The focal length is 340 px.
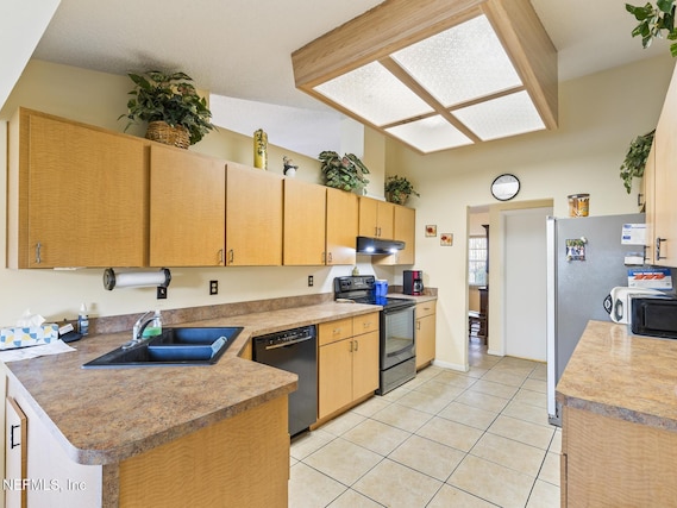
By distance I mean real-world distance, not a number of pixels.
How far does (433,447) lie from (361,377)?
2.85 ft

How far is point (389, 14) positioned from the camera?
1.78 metres

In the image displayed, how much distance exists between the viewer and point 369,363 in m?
3.26

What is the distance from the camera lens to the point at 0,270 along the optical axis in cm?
179

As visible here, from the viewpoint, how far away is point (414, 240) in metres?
4.64

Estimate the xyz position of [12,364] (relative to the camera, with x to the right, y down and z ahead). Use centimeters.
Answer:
(-147, 50, 149)

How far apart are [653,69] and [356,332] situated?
3578 millimetres

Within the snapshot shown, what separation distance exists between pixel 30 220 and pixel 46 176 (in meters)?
0.23

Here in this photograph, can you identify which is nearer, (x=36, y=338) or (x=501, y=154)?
(x=36, y=338)

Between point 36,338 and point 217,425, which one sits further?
point 36,338

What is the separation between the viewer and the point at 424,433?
269 centimetres

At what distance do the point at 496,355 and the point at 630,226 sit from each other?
2887mm

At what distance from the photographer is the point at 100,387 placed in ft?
4.14

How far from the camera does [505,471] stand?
2.23 m

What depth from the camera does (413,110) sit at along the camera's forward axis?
258cm

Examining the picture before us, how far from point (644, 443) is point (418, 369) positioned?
3.17 metres

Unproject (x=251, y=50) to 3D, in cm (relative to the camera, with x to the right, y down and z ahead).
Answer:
(-56, -131, 215)

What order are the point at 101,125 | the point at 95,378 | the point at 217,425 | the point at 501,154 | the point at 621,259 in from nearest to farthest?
the point at 217,425 → the point at 95,378 → the point at 101,125 → the point at 621,259 → the point at 501,154

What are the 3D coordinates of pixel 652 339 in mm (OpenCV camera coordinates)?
(1895, 517, 2038)

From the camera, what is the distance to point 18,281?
6.04 feet

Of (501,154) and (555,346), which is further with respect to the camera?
(501,154)

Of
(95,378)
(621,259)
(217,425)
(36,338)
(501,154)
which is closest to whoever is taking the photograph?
(217,425)

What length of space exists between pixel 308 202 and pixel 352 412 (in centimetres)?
196
